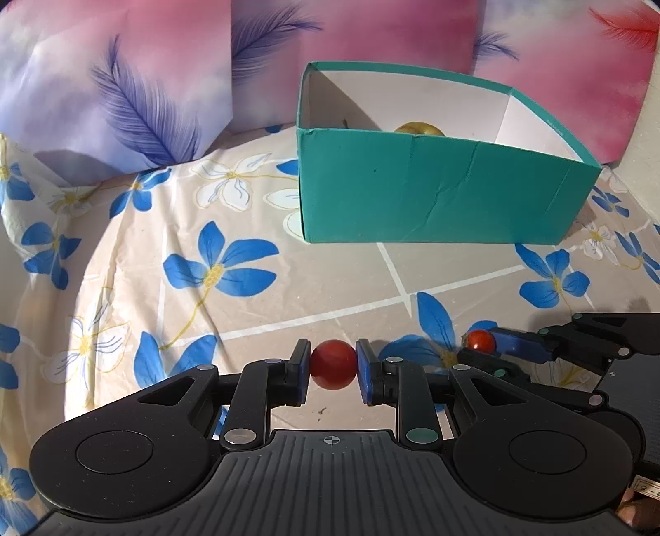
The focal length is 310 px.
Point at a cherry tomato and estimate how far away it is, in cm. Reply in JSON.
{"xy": [333, 361], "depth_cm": 12.3}
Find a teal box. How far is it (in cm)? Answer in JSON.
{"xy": [507, 175], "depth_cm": 20.4}
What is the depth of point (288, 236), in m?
0.271
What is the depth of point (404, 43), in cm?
36.0
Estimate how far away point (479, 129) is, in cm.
36.9
